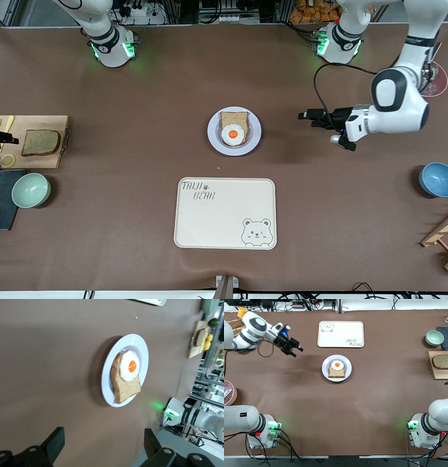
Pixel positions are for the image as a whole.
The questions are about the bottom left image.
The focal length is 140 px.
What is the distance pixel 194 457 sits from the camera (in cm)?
9.5

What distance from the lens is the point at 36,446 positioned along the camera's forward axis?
110 millimetres

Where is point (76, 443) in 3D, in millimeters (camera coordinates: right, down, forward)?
(-104, 167, 382)

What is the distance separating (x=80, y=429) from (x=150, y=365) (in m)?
0.383

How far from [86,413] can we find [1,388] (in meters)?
0.205

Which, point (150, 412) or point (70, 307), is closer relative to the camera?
point (70, 307)

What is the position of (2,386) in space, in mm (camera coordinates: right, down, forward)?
(-177, 3, 216)

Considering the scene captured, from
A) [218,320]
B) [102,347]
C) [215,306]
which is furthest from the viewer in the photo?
[218,320]

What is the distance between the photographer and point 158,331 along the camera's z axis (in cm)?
53.5

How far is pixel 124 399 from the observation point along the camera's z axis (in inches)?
15.99

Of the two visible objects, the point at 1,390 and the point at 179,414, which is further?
the point at 179,414

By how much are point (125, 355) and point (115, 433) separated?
313 mm

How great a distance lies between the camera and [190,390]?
1451mm

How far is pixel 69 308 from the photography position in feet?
0.840

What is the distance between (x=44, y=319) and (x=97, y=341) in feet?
0.422

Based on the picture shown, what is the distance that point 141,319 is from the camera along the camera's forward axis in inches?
16.89

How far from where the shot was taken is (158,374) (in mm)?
664
